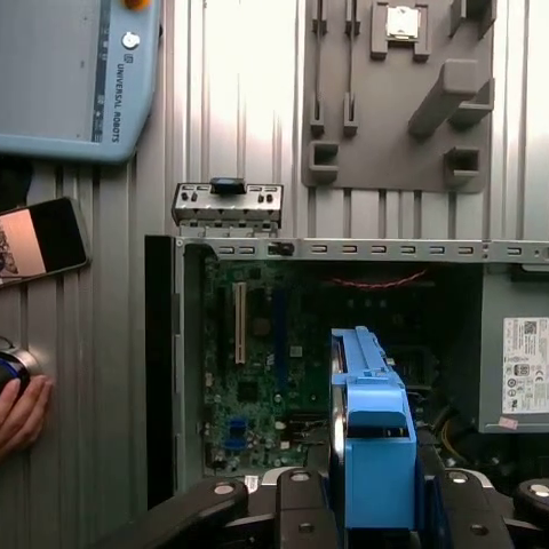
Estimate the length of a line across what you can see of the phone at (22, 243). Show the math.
Physical span ≈ 7.5 cm
Edges: (14, 210), (32, 278)
Span in the image = √((32 - 14)² + (278 - 210)²) = 70 px
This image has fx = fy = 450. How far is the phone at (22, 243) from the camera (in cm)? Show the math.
Distance = focal length × physical span / span in the image = 450 × 7.5 / 70 = 48.2 cm
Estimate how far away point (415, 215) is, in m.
0.512
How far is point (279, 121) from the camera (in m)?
0.500
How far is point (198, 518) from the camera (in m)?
0.092
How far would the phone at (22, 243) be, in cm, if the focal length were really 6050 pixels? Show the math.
Distance = focal length × physical span / span in the image = 6050 × 7.5 / 70 = 648.2 cm
